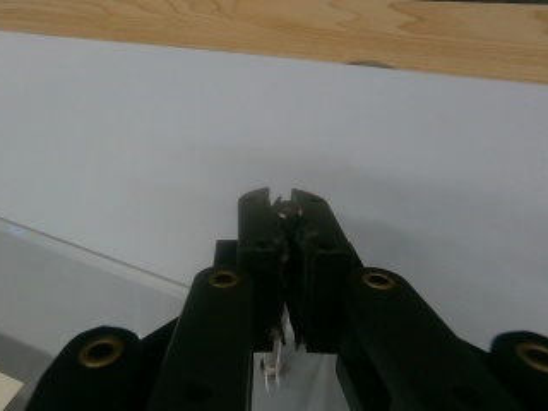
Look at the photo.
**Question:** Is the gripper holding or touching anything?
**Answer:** The fingers are nearly closed and a small shiny piece shows between and below them, but it isn't clear whether they are gripping it or it's part of the gripper.

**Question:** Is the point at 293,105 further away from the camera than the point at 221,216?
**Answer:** yes

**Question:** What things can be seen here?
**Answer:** A black gripper, a pale grey surface, a light wooden strip, a small shiny clear or metallic piece by the fingers, and a bit of something cream-coloured in the bottom left corner.

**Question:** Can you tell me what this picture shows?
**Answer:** A black robot gripper with brass-coloured rings at its joints is seen from above a plain pale grey surface, with a strip of light wood along the top of the view.

